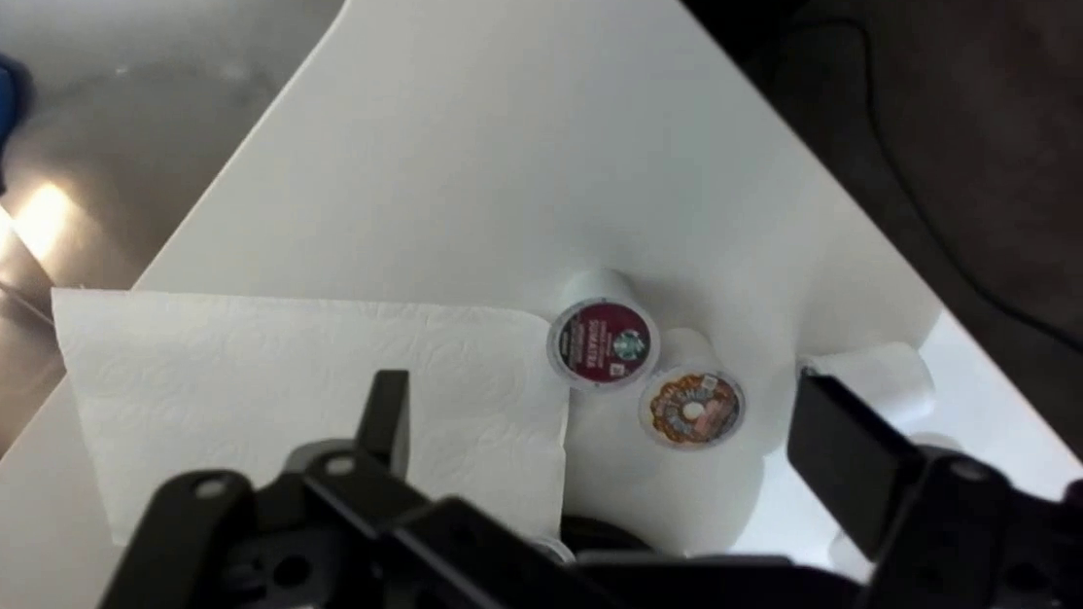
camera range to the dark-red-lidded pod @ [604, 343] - 0.31 meters
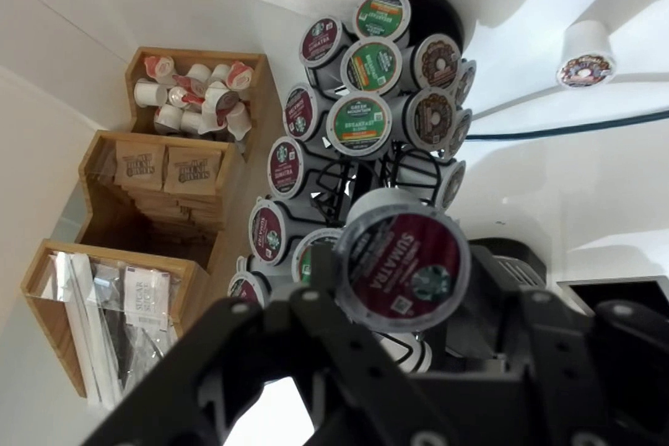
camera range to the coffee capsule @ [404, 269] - 0.16 meters
